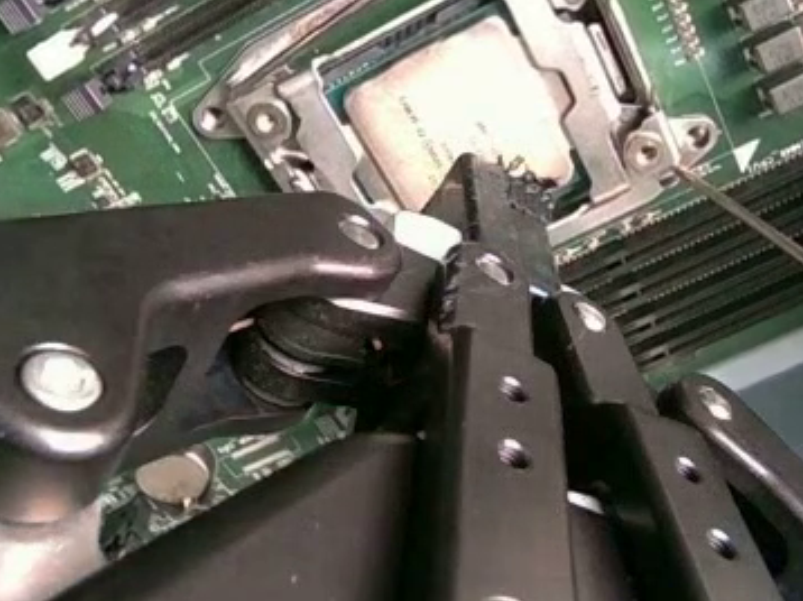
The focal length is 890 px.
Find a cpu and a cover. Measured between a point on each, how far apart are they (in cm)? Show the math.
Cpu: pixel (460, 111), depth ≈ 19.2 cm
Cover: pixel (595, 63), depth ≈ 18.9 cm
Gap in the image plane ≈ 3.0 cm
Depth gap = 19.2 - 18.9 = 0.3 cm
Total distance = sqrt(gap in the image plane^2 + depth gap^2) = sqrt(3.0^2 + 0.3^2) = 3.0 cm
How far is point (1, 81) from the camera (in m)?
0.194
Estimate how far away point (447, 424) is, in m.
0.087
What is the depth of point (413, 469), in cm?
8.6
